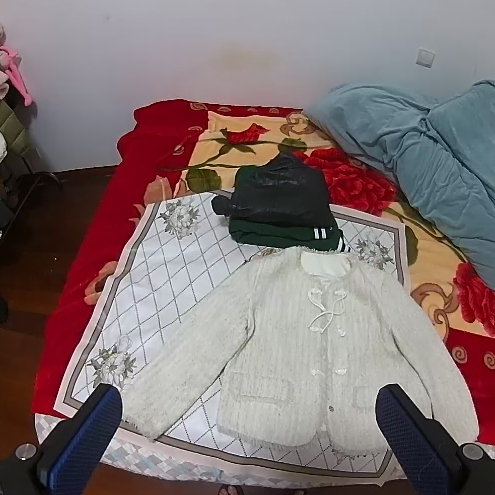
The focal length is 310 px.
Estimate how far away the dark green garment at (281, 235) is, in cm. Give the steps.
True span ≈ 34.2 cm
Endpoints: (229, 231), (344, 241)
Apparent span = √((344 − 229)² + (241 − 231)²) = 115 px
Depth = focal length × true span ÷ apparent span = 310 × 34.2 ÷ 115 = 92.2 cm
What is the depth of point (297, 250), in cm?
83.9
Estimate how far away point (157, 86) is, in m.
1.188
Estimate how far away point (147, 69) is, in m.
1.102
